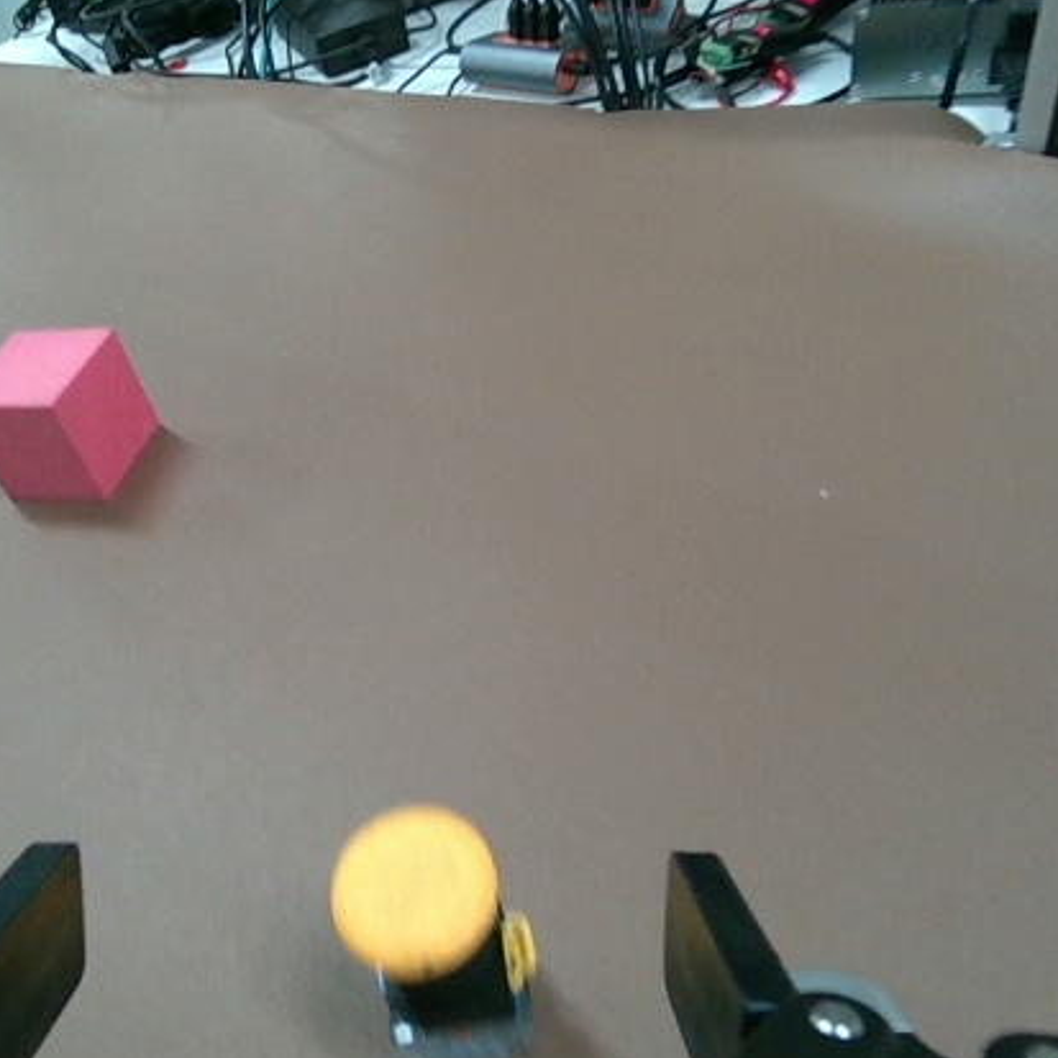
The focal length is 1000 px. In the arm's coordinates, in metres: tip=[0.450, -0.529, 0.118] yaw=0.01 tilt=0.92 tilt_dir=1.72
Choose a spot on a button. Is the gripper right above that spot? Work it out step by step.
Button: pixel (421, 910)
Spot straight below the gripper: below the image
Offset right in the image ≈ -0.003 m
Offset up in the image ≈ 0.023 m
Image right, in the arm's axes = (cos(yaw), sin(yaw)) = (cos(0.01), sin(0.01)) = (1.000, 0.010)
Image up, in the arm's axes = (-sin(yaw), cos(yaw)) = (-0.010, 1.000)
Move = offset right × image right + offset up × image up = -0.003 × (1.000, 0.010) + 0.023 × (-0.010, 1.000) = (-0.003, 0.023) m
New position = tip + move = (0.450, -0.529) + (-0.003, 0.023) = (0.447, -0.506) m
Distance to move = √((-0.003)² + 0.023²) = 0.023 m
Lined up (within 0.02 m)? 0.023 ≥ 0.02, so no
